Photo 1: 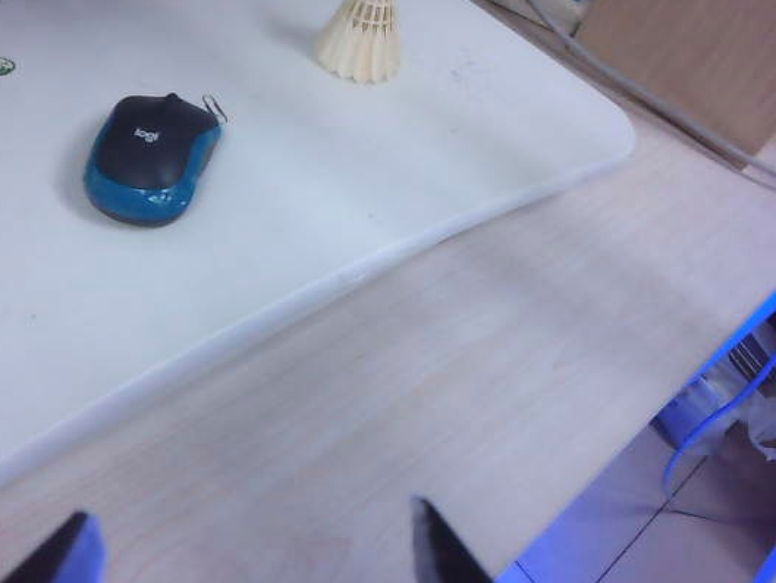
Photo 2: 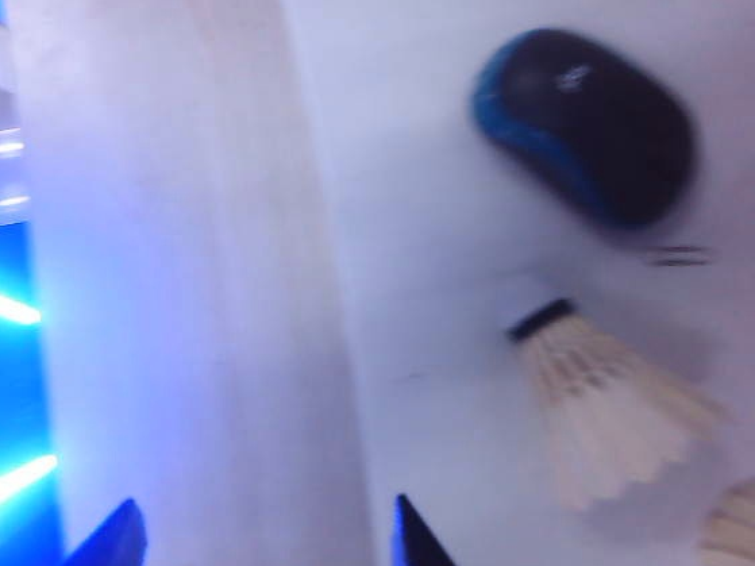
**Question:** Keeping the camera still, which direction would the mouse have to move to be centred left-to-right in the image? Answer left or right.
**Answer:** left

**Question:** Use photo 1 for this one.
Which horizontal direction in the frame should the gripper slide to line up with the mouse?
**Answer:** left

